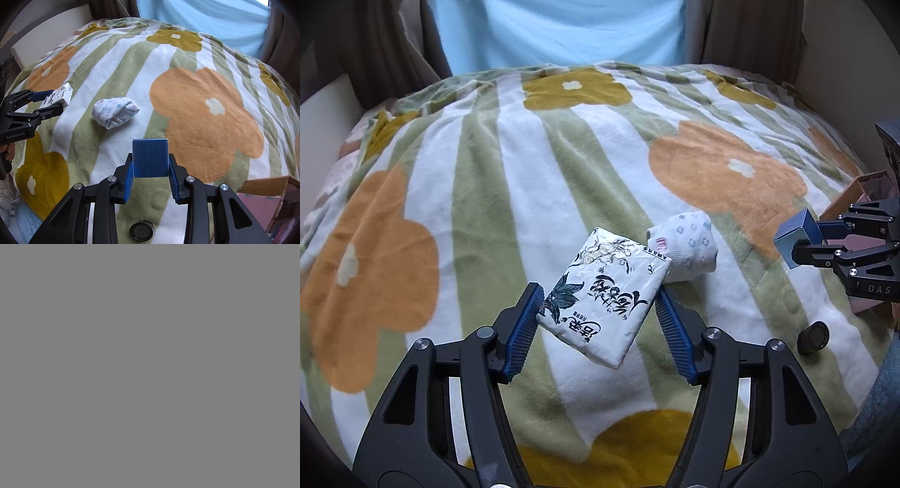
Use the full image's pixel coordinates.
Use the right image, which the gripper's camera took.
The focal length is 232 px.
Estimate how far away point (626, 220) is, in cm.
23.6
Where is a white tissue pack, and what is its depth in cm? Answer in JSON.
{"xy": [606, 295], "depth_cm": 10.3}
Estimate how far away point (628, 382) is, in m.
0.154
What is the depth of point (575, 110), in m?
0.395
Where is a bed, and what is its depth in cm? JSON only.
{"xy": [510, 158], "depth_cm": 27.0}
